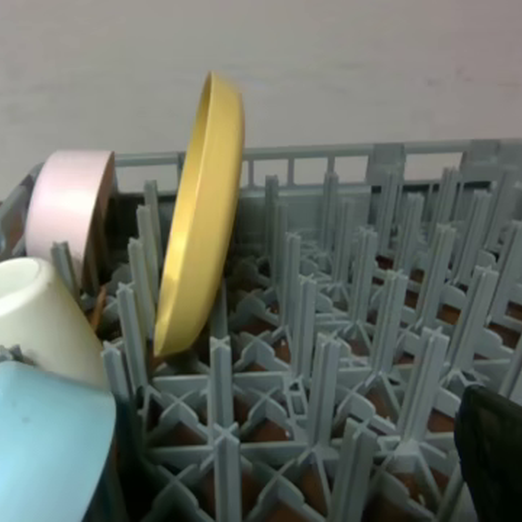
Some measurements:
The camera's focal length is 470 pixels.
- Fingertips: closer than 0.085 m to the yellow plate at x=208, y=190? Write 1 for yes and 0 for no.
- 0
